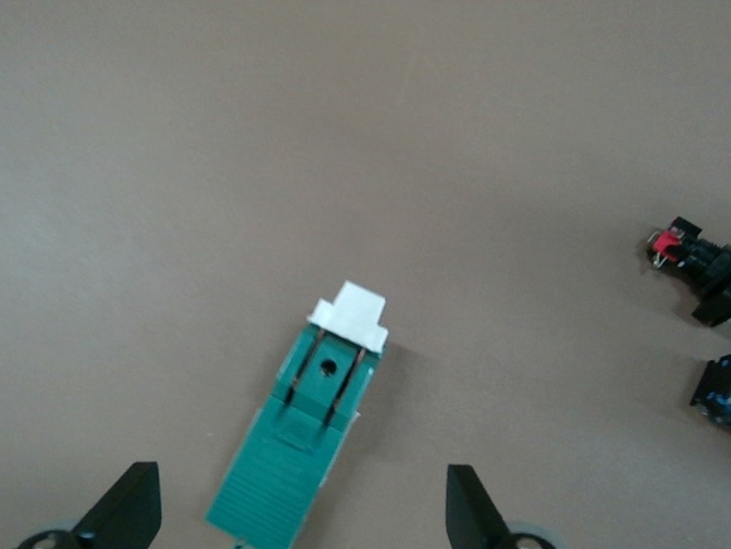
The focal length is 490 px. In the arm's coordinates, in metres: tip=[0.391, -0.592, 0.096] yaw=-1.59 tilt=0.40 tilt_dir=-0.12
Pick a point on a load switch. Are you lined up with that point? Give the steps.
Load switch: pixel (306, 466)
Spot straight below the gripper: (306, 482)
Offset right in the picture ≈ 0.000 m
Offset up in the picture ≈ 0.008 m
Picture right, in the arm's axes = (cos(yaw), sin(yaw)) = (cos(-1.59), sin(-1.59)) = (-0.019, -1.000)
Picture up, in the arm's axes = (-sin(yaw), cos(yaw)) = (1.000, -0.019)
Move = offset right × picture right + offset up × picture up = 0.000 × (-0.019, -1.000) + 0.008 × (1.000, -0.019) = (0.008, 0.000) m
New position = tip + move = (0.391, -0.592) + (0.008, 0.000) = (0.399, -0.592) m
Length of the move = √(0.008² + 0.000²) = 0.008 m
Lined up (within 0.02 m)? 0.008 < 0.02, so yes
